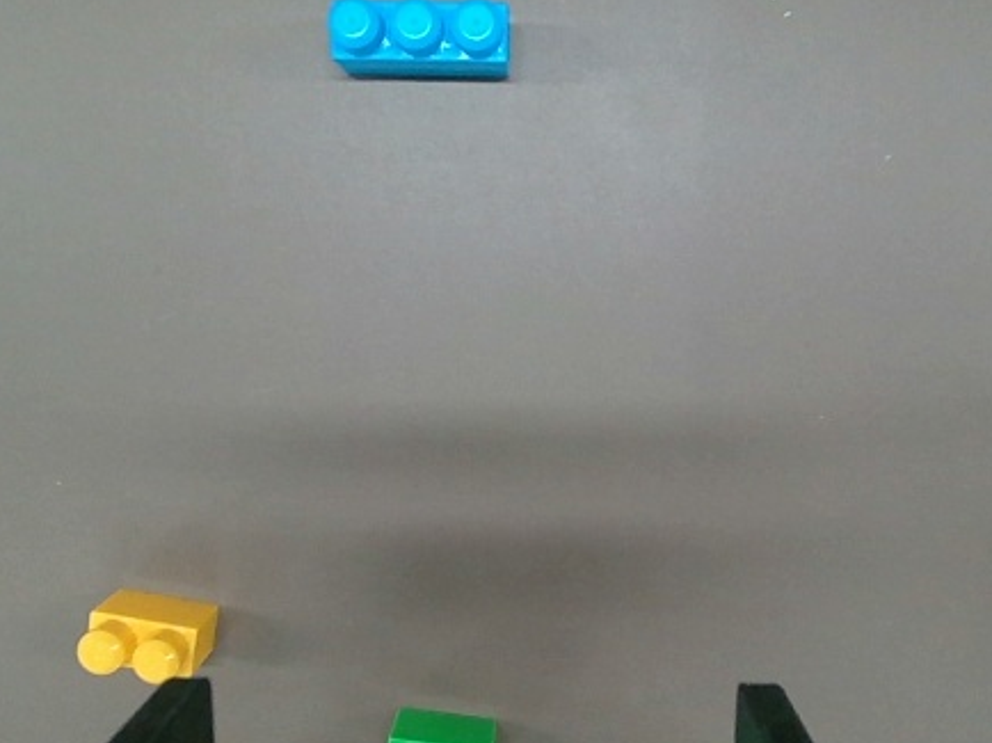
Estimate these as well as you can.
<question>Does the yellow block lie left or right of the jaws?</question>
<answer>left</answer>
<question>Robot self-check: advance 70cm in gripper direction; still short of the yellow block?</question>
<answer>no</answer>
